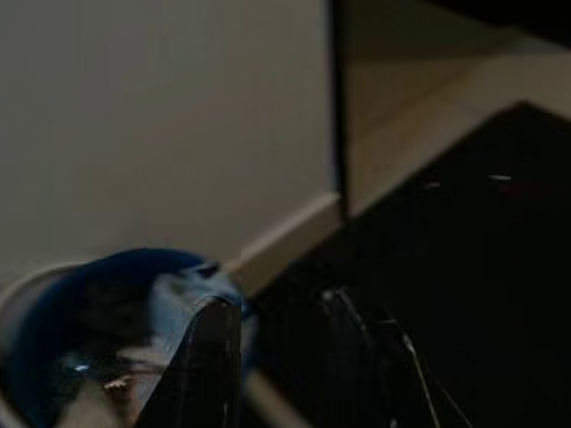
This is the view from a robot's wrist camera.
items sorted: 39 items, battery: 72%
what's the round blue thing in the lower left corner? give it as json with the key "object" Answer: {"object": "bin"}
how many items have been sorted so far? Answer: 39 items
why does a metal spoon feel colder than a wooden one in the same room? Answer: metal conducts heat away from your hand faster than wood does, so it feels colder.
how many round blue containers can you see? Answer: there's just one round blue container.
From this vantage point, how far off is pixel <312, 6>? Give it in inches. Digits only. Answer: 33.1
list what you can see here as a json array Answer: ["blue bin", "pale wall", "baseboard", "floor", "dark gripper fingers"]
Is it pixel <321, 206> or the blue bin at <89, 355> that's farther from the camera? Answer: pixel <321, 206>
